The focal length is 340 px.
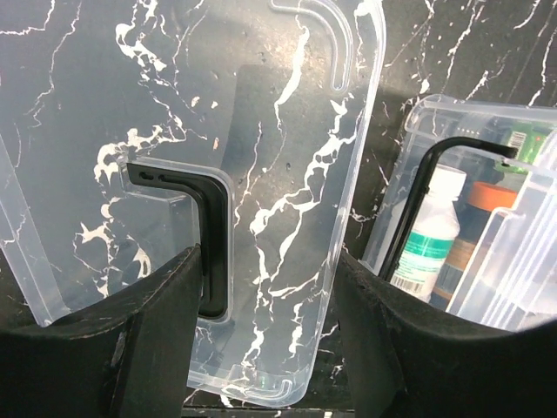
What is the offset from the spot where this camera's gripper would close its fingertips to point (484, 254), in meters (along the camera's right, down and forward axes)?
(0.096, 0.000, 0.001)

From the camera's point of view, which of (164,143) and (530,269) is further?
(164,143)

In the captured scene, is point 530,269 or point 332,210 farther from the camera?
point 332,210

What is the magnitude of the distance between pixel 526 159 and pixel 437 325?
0.114m

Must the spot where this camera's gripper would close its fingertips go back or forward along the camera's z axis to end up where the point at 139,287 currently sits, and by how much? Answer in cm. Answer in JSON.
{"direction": "back", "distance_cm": 5.4}

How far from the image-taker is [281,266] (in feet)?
0.865

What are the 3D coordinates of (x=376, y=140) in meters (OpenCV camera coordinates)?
(0.073, -0.050, 0.240)

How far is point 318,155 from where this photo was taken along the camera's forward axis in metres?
0.236

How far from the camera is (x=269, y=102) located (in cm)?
21.6

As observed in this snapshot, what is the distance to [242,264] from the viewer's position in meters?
0.256

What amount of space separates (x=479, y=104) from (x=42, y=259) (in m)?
0.315

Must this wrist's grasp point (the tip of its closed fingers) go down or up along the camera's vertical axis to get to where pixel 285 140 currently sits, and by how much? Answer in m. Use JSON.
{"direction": "up", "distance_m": 0.066}

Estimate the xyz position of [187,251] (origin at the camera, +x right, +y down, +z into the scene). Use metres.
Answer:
(-0.034, 0.016, 0.135)

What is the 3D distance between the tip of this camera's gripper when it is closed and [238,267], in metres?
0.112

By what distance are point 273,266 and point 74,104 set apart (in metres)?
0.169

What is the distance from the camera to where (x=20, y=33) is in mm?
179

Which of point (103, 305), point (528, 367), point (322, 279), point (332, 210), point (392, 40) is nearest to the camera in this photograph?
point (528, 367)

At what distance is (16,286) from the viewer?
229mm

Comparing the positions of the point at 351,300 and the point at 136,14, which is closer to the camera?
the point at 351,300

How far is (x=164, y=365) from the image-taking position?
0.089 m

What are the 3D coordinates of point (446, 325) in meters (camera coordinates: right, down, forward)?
(0.034, 0.022, 0.066)

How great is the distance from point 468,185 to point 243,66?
18.1 centimetres

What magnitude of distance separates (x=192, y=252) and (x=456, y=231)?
17.9cm

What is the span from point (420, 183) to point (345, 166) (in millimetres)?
66

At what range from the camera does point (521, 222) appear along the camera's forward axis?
13.6cm

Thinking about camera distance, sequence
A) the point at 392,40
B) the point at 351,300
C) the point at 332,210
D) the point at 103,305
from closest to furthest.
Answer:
the point at 103,305 < the point at 351,300 < the point at 392,40 < the point at 332,210

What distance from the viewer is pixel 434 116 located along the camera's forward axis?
237mm
